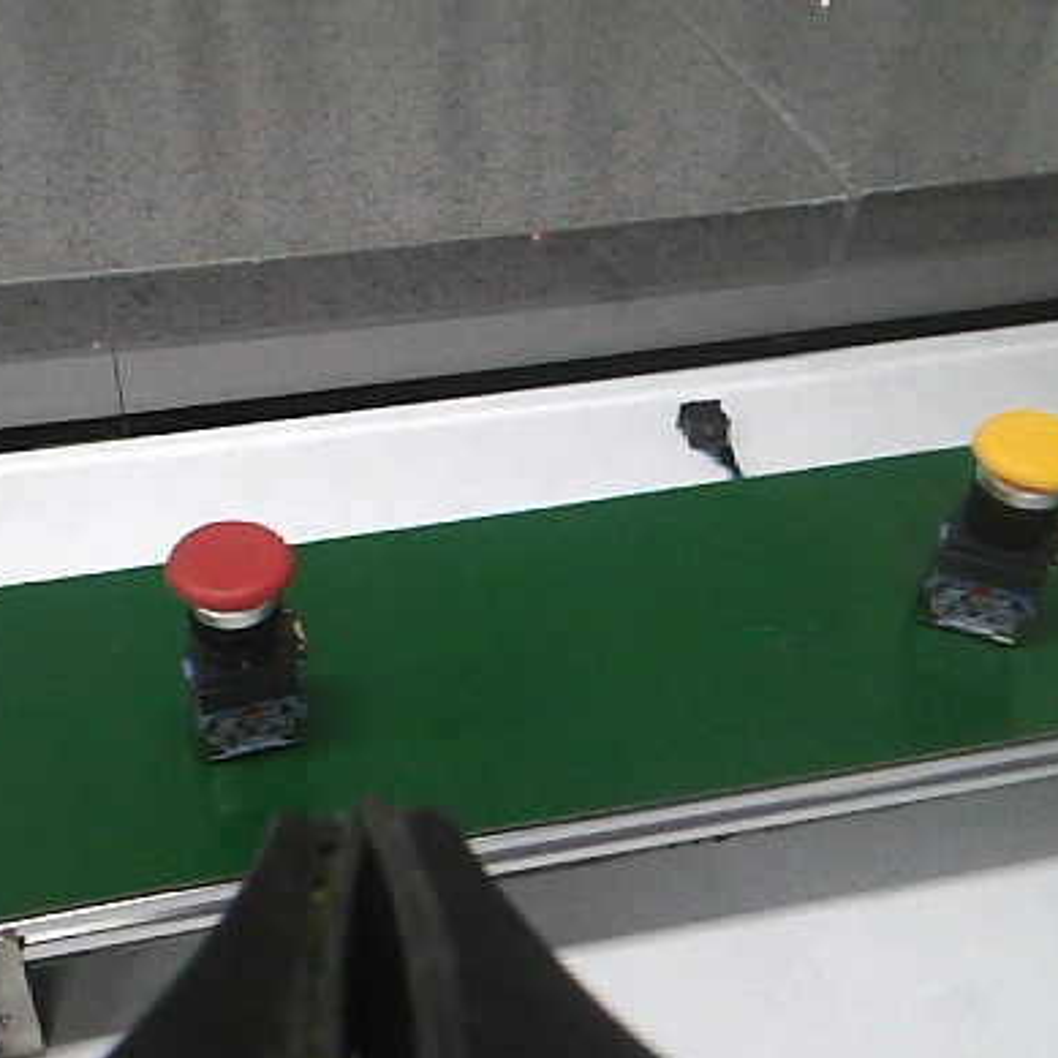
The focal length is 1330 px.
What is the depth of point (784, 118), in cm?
72.4
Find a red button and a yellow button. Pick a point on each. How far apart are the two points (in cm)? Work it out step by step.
Red button: at (227, 564), depth ≈ 40.5 cm
Yellow button: at (1037, 450), depth ≈ 43.1 cm
Difference across the image ≈ 26.0 cm
Depth difference = 43.1 − 40.5 = 2.6 cm
Total distance = √(difference across the image² + depth difference²) = √(26.0² + 2.6²) = 26.1 cm
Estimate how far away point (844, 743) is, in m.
0.43
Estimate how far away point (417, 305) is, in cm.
65.7
